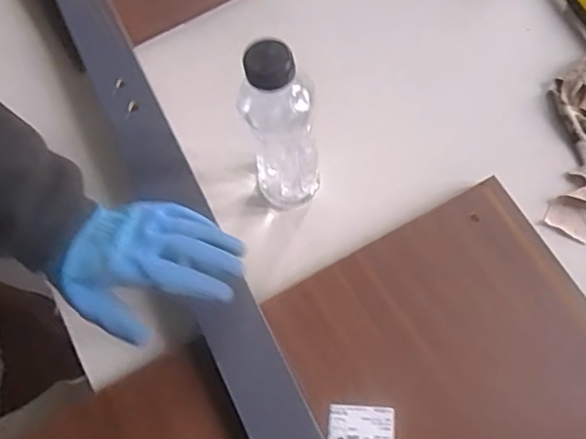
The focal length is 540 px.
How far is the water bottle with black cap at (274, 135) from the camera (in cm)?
52.5
